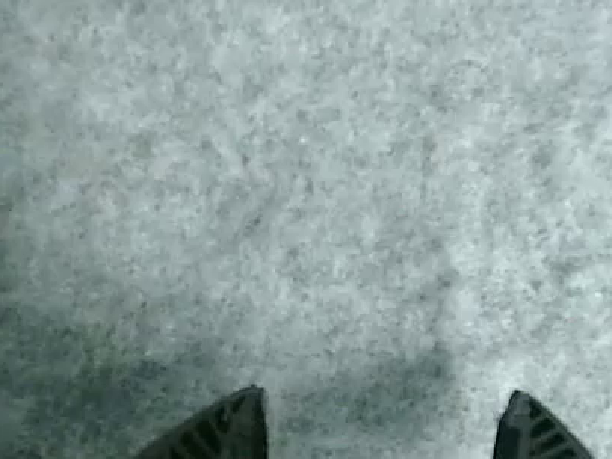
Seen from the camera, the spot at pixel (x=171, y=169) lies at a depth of 6 inches.
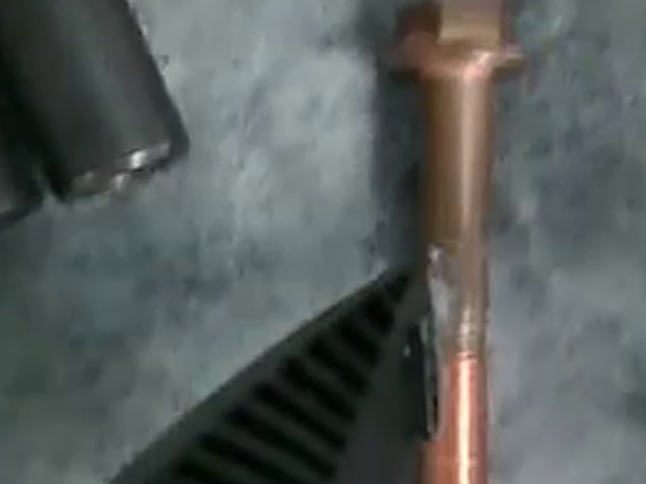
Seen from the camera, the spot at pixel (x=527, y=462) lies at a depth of 6 inches.
